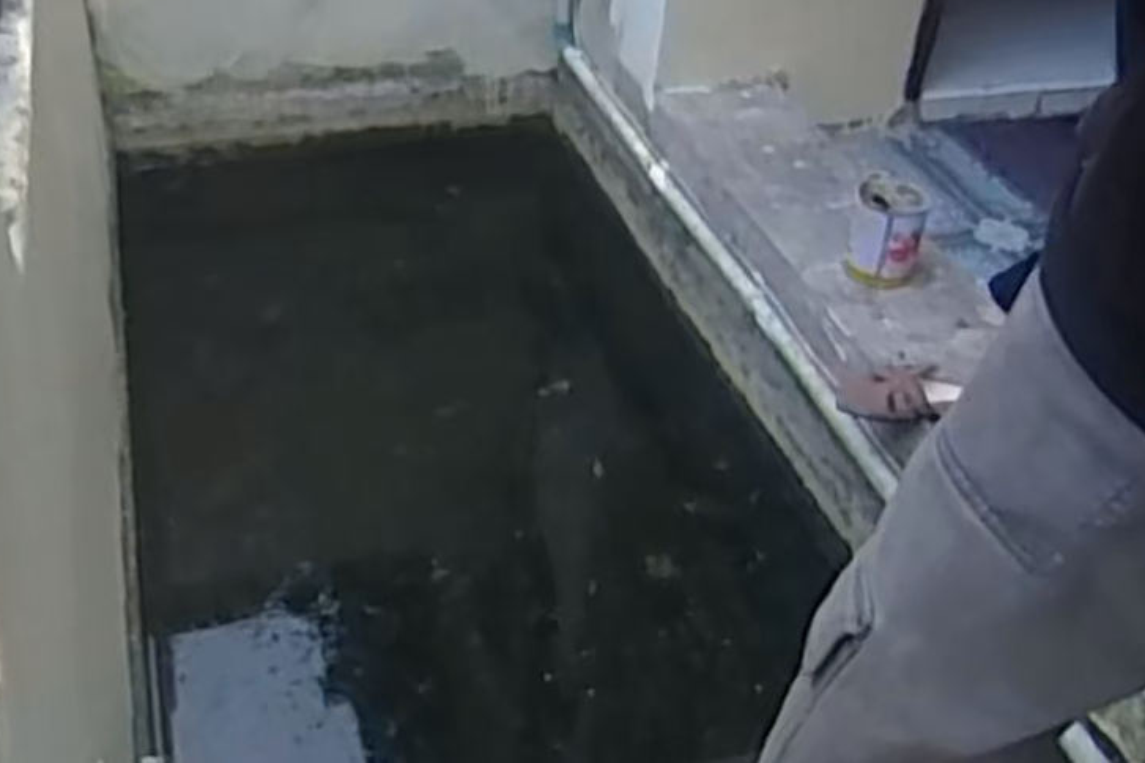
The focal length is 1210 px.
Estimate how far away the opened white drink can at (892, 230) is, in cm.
174.5
